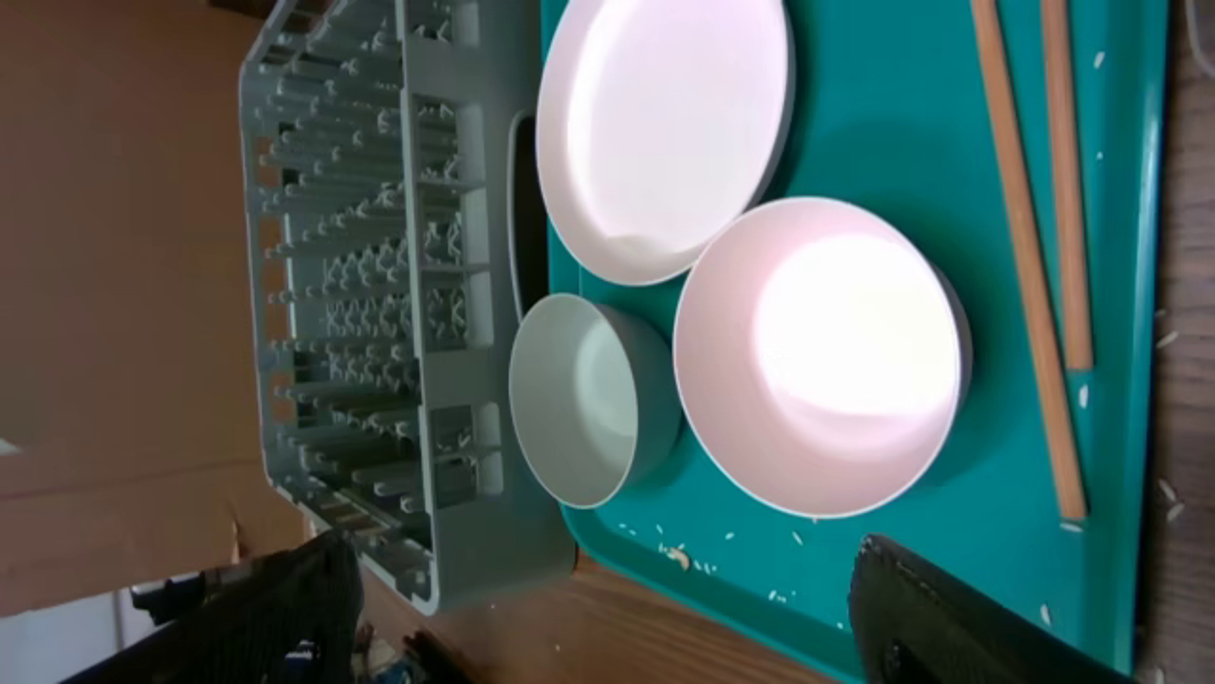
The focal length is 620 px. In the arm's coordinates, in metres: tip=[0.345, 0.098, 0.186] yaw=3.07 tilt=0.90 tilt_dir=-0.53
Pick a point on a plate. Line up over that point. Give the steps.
Plate: pixel (665, 126)
Going straight down, the gripper lands at: (998, 411)
Offset right in the picture ~ -0.165 m
Offset up in the picture ~ 0.132 m
Picture right, in the arm's axes = (cos(yaw), sin(yaw)) = (cos(3.07), sin(3.07)) = (-0.997, 0.072)
Picture up, in the arm's axes = (-sin(yaw), cos(yaw)) = (-0.072, -0.997)
Move = offset right * picture right + offset up * picture up = -0.165 * (-0.997, 0.072) + 0.132 * (-0.072, -0.997) = (0.155, -0.143) m
Goal = tip + move = (0.345, 0.098) + (0.155, -0.143) = (0.500, -0.045) m
Distance to move = sqrt(0.155**2 + (-0.143)**2) = 0.211 m
Lined up to begin with (within 0.02 m)? 0.211 >= 0.02, so no
